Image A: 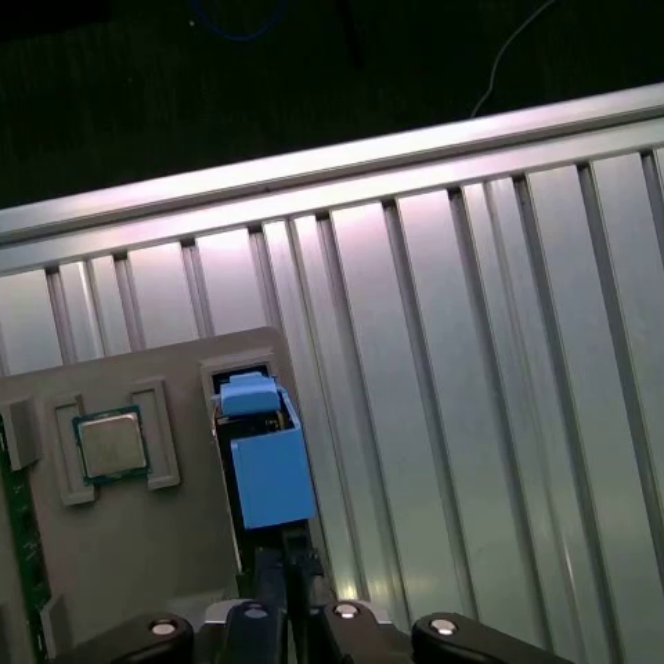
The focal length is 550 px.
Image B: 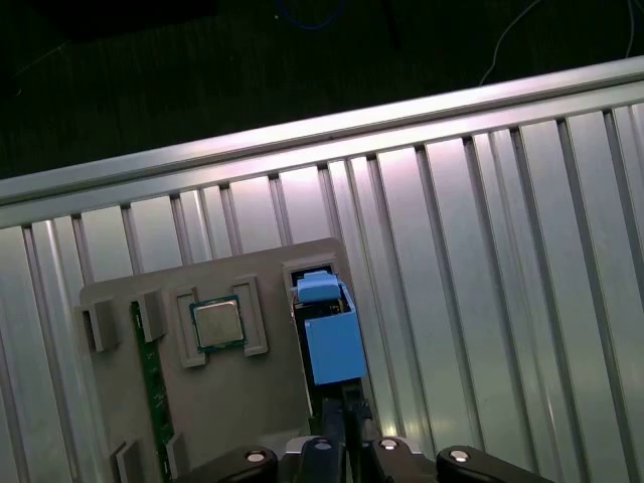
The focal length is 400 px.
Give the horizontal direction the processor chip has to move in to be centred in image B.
right
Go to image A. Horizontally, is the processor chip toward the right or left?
left
